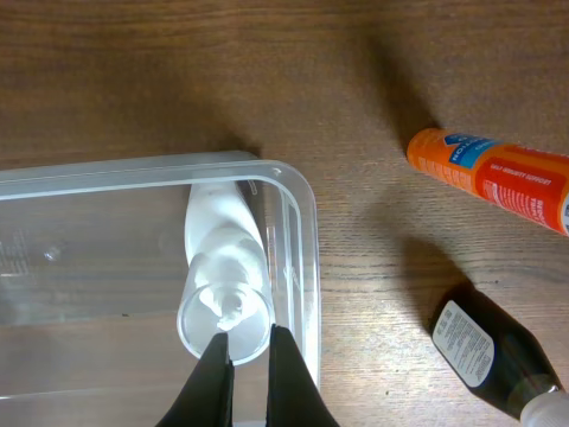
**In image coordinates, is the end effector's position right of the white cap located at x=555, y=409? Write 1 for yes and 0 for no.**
0

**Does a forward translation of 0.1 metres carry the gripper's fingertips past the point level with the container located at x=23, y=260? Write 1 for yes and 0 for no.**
0

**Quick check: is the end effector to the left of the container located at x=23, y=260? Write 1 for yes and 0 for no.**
0

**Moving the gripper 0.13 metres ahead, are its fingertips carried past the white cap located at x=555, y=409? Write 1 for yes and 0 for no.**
1

